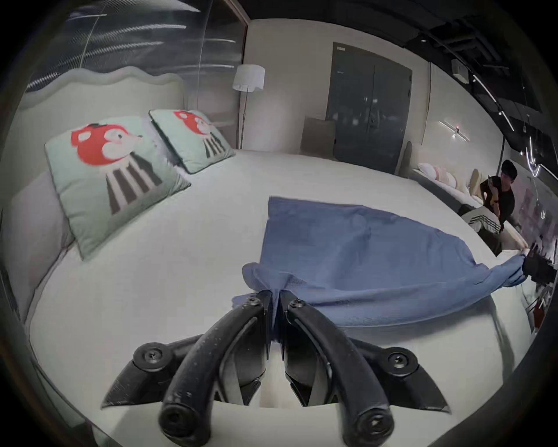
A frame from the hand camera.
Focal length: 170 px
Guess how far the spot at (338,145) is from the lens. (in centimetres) roughly 238.7 centimetres
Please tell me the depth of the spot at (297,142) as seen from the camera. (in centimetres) roughly 241.5 centimetres
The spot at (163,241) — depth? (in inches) roughly 10.9 inches
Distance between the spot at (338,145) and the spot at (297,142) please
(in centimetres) roughly 66.7 centimetres
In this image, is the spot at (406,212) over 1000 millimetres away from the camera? no
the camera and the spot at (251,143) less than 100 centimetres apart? no
